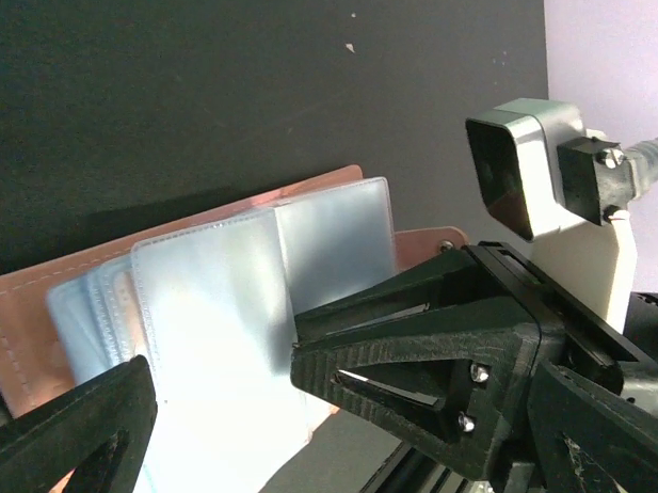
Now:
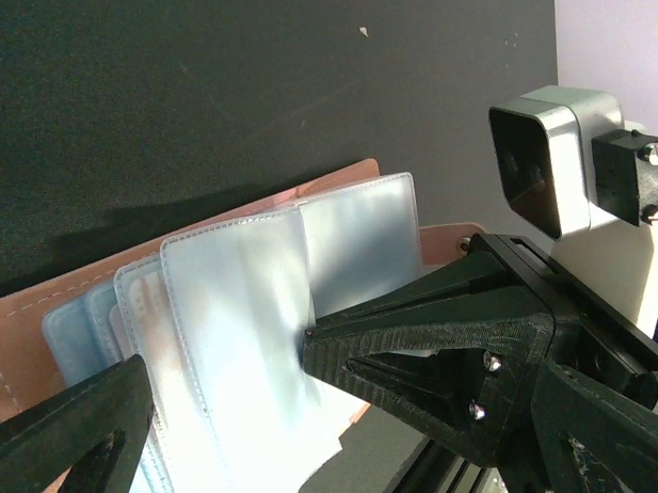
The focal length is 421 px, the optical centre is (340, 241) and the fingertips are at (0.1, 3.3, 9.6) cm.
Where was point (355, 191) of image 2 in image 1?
[336, 192]
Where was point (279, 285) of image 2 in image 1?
[253, 283]
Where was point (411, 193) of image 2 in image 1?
[386, 196]
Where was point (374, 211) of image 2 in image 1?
[354, 212]
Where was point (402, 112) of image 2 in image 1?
[387, 122]
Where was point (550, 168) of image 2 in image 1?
[519, 173]
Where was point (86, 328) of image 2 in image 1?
[86, 304]
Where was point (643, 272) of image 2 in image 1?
[610, 270]
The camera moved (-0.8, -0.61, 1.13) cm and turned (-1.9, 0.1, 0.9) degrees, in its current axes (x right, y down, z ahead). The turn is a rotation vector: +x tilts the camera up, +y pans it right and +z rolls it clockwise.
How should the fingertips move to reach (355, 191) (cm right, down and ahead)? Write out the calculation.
Match in image 1: (336, 192)
Lens distortion: small
Without the rotation = (336, 192) rotated by (1.9, -0.1, -0.9) degrees = (334, 178)
Shift in x = 334 - 355 = -21 px
Pixels from centre = 334 - 340 = -6 px
Depth = (focal length * move right - pixels from centre * move ahead) / shift = (421 * (-0.8) - (-6) * 1.13) / (-21) = (-336.8 - (-6.78)) / (-21) = -330.02 / (-21) = 15.7 cm
Right of the camera = (x - centre x) * depth / focal length = (355 - 340) * 15.7 / 421 = 0.6 cm
Down from the camera = (y - centre y) * depth / focal length = (191 - 241) * 15.7 / 421 = -1.9 cm
Offset = (right, down, depth) - fingertips = (0.6, -1.9, 15.7) - (0.1, 3.3, 9.6) = (0.5, -5.2, 6.1) cm
Between the fingers? no
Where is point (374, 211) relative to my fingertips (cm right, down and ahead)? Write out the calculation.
Match in image 1: (354, 212)
Lens distortion: small
Without the rotation = (354, 212) rotated by (1.9, -0.1, -0.9) degrees = (353, 198)
Shift in x = 353 - 374 = -21 px
Pixels from centre = 353 - 340 = 13 px
Depth = (focal length * move right - pixels from centre * move ahead) / shift = (421 * (-0.8) - 13 * 1.13) / (-21) = (-336.8 - 14.69) / (-21) = -351.49 / (-21) = 16.7 cm
Right of the camera = (x - centre x) * depth / focal length = (374 - 340) * 16.7 / 421 = 1.3 cm
Down from the camera = (y - centre y) * depth / focal length = (211 - 241) * 16.7 / 421 = -1.2 cm
Offset = (right, down, depth) - fingertips = (1.3, -1.2, 16.7) - (0.1, 3.3, 9.6) = (1.2, -4.5, 7.1) cm
Between the fingers? no
